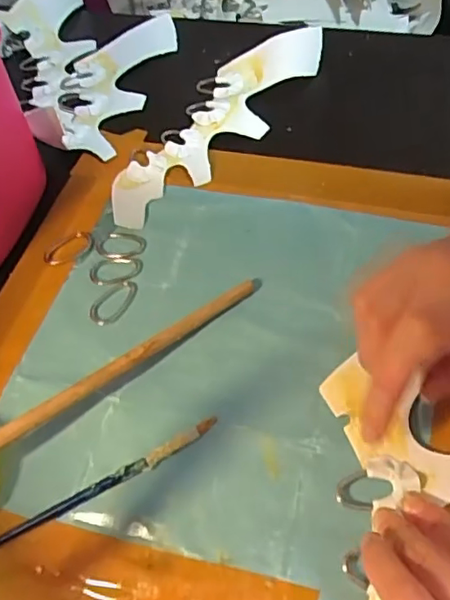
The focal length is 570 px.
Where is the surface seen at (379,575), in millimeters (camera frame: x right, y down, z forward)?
(61, 107, 233)

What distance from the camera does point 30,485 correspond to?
33.5 cm

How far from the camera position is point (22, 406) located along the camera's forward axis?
0.354 meters

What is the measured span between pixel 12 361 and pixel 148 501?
5.00 inches

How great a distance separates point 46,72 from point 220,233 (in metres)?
0.255

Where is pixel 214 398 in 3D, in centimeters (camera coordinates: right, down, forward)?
(-0.6, 5.6, 33.7)

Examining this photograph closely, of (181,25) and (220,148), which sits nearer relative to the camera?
(220,148)

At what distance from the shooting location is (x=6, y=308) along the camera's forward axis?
39.5 cm

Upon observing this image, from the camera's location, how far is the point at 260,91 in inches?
18.12

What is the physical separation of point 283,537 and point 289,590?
2.3cm

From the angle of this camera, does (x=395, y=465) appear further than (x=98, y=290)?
No

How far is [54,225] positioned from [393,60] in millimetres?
315

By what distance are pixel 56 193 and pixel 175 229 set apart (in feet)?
0.366

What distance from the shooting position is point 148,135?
0.462 metres

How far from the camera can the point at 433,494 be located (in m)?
0.294

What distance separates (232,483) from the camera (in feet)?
1.031

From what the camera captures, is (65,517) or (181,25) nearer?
(65,517)

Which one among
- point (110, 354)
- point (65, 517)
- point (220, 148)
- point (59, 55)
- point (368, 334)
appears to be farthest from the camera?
point (59, 55)

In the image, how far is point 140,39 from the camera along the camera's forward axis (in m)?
0.509

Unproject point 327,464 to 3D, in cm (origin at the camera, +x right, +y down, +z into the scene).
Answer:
(5.4, 8.6, 31.0)

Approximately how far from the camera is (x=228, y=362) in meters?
0.349

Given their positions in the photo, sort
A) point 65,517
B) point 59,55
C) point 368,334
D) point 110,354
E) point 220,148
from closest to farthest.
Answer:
point 368,334
point 65,517
point 110,354
point 220,148
point 59,55

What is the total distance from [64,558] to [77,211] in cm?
24.0
